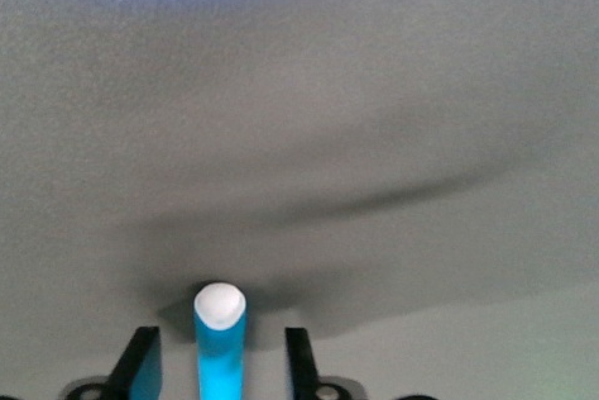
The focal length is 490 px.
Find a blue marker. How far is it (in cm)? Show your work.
Pixel: (219, 384)
Opposite edges: (199, 384), (243, 384)
Apparent size = 243 - 199 = 44 px
Real size ~ 1.5 cm
Distance from the camera = focal length * real size / apparent size = 490 * 1.5 / 44 = 16.7 cm
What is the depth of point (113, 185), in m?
0.120
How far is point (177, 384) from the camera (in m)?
0.182
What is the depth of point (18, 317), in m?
0.153
